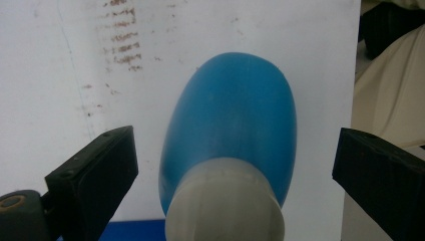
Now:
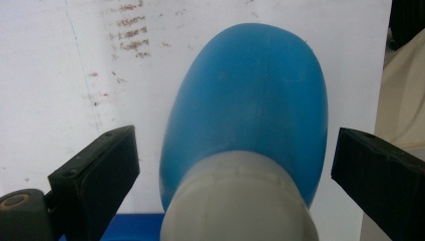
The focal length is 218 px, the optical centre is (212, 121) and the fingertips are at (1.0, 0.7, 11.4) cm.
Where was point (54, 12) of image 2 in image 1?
[49, 27]
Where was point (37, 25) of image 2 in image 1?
[32, 40]
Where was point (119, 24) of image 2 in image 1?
[113, 39]
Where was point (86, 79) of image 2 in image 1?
[80, 91]
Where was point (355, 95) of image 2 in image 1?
[331, 104]
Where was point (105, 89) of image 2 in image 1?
[99, 101]
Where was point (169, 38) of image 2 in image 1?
[161, 53]
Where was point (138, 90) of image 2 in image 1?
[131, 101]
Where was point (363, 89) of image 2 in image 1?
[339, 98]
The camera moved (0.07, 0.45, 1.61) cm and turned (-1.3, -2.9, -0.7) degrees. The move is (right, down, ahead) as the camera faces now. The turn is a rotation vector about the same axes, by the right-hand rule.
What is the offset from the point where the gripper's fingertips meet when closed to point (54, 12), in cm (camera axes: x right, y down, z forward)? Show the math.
In image 1: (49, 27)
Lens distortion: small
With the camera's turn undone = (49, 27) rotated by (1.3, 2.9, 0.7) degrees = (65, 23)
Disparity in x = 65 - 54 = 11 px
Pixels from centre = 65 - 212 = -147 px
Depth = (focal length * move right - pixels from centre * move ahead) / disparity = (218 * 0.07 - (-147) * 1.61) / 11 = (15.26 - (-236.67)) / 11 = 251.93 / 11 = 22.9 cm
Right of the camera ~ -16.8 cm
Down from the camera ~ -11.5 cm
From the fingertips = (right, down, depth) - fingertips = (-16.8, -11.5, 22.9) - (1.0, 0.7, 11.4) = (-17.8, -12.2, 11.5) cm
Is that point where the fingertips would close? no
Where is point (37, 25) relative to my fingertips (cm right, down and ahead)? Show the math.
In image 1: (32, 40)
Lens distortion: small
With the camera's turn undone = (32, 40) rotated by (1.3, 2.9, 0.7) degrees = (49, 36)
Disparity in x = 49 - 37 = 12 px
Pixels from centre = 49 - 212 = -163 px
Depth = (focal length * move right - pixels from centre * move ahead) / disparity = (218 * 0.07 - (-163) * 1.61) / 12 = (15.26 - (-262.43)) / 12 = 277.69 / 12 = 23.1 cm
Right of the camera ~ -18.7 cm
Down from the camera ~ -10.2 cm
From the fingertips = (right, down, depth) - fingertips = (-18.7, -10.2, 23.1) - (1.0, 0.7, 11.4) = (-19.7, -10.9, 11.7) cm
Is that point where the fingertips would close? no
